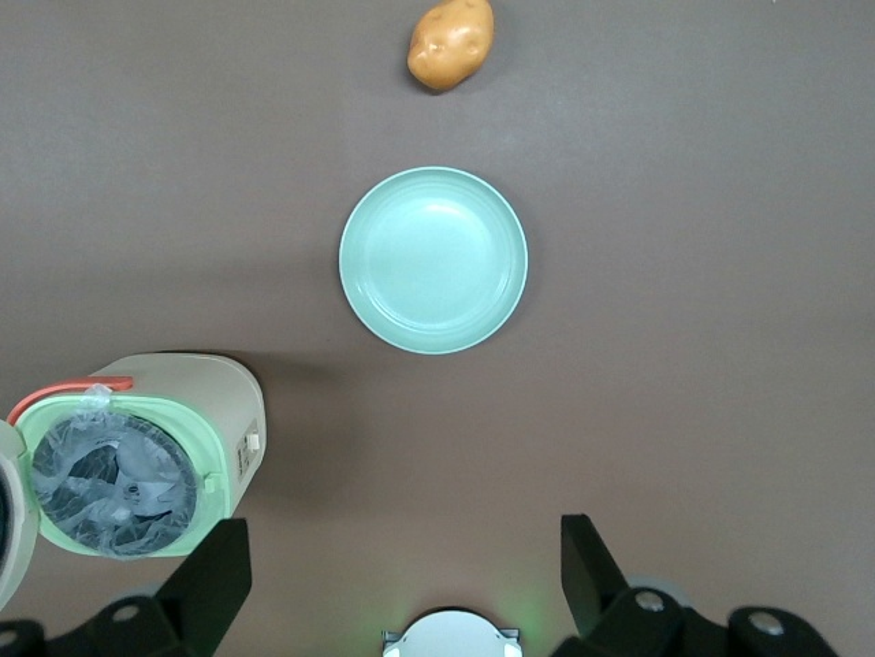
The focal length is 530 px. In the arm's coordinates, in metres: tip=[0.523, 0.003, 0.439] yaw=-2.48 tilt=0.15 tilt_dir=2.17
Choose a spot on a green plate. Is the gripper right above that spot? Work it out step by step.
Green plate: pixel (432, 245)
Where the gripper would land: (439, 268)
Gap right in the picture ~ -0.007 m
Gap up in the picture ~ 0.026 m
Picture right, in the arm's axes = (cos(yaw), sin(yaw)) = (cos(-2.48), sin(-2.48)) = (-0.789, -0.614)
Picture up, in the arm's axes = (-sin(yaw), cos(yaw)) = (0.614, -0.789)
Move = gap right * picture right + gap up * picture up = -0.007 * (-0.789, -0.614) + 0.026 * (0.614, -0.789) = (0.021, -0.016) m
Target = tip + move = (0.523, 0.003) + (0.021, -0.016) = (0.544, -0.013) m
Length of the move = sqrt(0.021**2 + (-0.016)**2) = 0.026 m
Lined up (within 0.02 m)? 0.026 >= 0.02, so no
